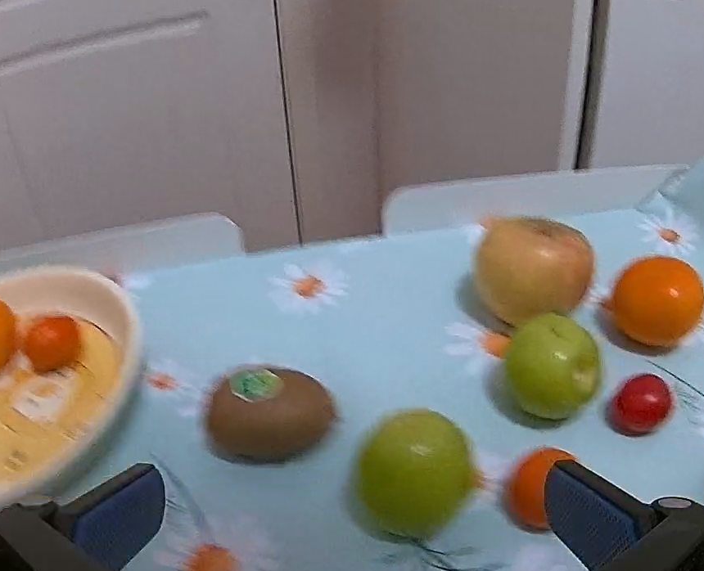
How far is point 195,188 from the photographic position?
4.364 feet

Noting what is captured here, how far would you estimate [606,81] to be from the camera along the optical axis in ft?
1.586

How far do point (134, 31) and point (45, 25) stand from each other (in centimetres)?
19.1

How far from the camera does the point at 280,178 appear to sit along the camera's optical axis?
1.359 meters

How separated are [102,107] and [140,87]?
93 millimetres

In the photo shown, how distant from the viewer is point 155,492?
13.2cm

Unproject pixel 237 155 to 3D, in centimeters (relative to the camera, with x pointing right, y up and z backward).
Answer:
(-24.9, 28.6, -130.4)

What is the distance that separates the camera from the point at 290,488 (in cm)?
28.1

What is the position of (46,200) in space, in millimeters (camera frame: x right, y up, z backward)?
(-696, 205, -1264)

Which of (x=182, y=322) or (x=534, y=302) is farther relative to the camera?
(x=182, y=322)

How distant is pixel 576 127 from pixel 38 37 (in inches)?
41.81

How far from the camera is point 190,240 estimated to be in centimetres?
42.1

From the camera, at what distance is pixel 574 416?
0.307 m

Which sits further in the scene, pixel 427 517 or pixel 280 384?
pixel 280 384

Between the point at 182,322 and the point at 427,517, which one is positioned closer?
the point at 427,517

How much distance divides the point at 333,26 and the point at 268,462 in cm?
107.5

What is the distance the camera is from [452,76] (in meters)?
0.780

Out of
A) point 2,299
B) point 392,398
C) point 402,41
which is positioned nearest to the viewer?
point 392,398

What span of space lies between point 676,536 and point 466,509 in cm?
19.9

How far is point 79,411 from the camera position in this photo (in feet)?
1.041

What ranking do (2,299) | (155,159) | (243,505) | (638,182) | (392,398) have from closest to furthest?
1. (243,505)
2. (392,398)
3. (2,299)
4. (638,182)
5. (155,159)

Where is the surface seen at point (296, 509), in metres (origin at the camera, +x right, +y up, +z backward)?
(-0.026, -0.104, -0.271)

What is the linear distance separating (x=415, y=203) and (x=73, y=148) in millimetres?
1036
